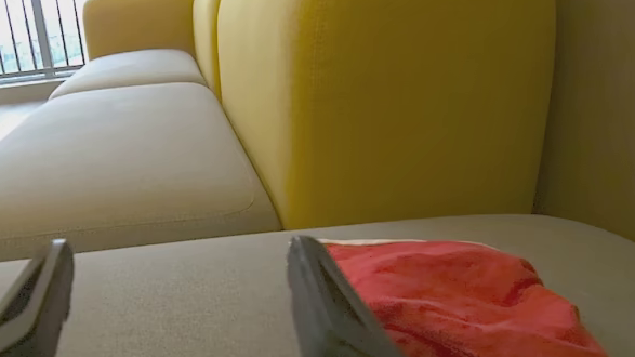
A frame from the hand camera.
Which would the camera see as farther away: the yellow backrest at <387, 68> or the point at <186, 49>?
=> The point at <186, 49>.
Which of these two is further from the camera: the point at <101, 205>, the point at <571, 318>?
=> The point at <101, 205>.
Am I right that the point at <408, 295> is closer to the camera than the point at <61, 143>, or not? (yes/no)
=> Yes.
